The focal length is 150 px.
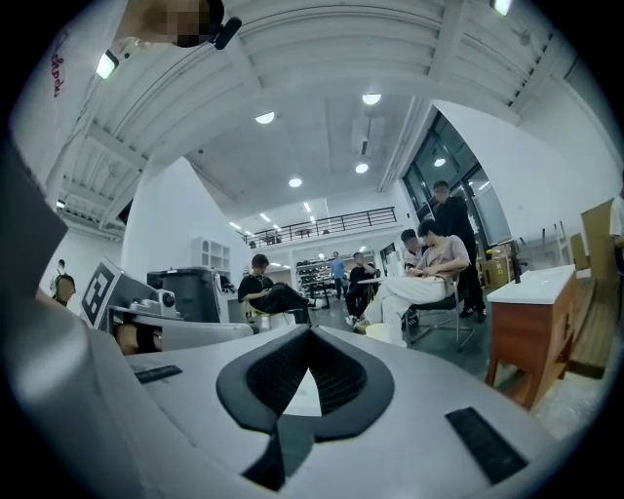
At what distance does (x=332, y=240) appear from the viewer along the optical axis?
627.2cm

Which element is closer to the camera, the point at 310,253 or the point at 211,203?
the point at 211,203

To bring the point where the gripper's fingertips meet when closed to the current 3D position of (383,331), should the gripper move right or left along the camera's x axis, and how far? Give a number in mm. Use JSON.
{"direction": "right", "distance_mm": 240}

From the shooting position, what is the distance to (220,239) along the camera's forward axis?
3336 millimetres

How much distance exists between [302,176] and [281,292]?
19.438 ft

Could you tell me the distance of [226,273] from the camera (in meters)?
3.184

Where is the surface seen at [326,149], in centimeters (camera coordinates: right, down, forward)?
(50.6, -375.8, 497.1)

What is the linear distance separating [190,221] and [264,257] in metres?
2.005

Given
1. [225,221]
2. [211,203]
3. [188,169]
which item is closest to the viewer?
[188,169]

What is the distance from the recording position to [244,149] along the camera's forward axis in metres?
4.460

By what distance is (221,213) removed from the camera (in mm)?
3595

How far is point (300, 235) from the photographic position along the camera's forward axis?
680.6cm

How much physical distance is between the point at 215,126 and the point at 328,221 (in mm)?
5762

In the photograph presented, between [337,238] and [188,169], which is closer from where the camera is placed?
[188,169]

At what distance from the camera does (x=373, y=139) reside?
412.5 cm

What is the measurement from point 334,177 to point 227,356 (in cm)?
720.6

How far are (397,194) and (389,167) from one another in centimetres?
130.0

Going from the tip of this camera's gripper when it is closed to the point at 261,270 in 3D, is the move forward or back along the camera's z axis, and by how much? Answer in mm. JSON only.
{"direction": "forward", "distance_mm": 1835}

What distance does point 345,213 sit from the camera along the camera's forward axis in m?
6.514

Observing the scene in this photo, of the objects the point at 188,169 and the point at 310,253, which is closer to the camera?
the point at 188,169

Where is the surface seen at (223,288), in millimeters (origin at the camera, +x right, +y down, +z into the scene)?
(-1717, 788, 2528)

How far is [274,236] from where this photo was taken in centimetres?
693.4

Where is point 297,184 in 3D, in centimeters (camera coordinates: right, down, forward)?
(-63.4, -268.8, 590.6)

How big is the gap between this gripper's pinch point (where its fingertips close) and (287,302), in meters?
1.609

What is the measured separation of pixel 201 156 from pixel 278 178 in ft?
10.713

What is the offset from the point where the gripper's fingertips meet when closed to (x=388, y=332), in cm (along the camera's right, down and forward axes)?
(25.5, 22.5, 30.5)

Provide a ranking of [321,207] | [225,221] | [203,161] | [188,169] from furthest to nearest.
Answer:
[321,207] → [203,161] → [225,221] → [188,169]
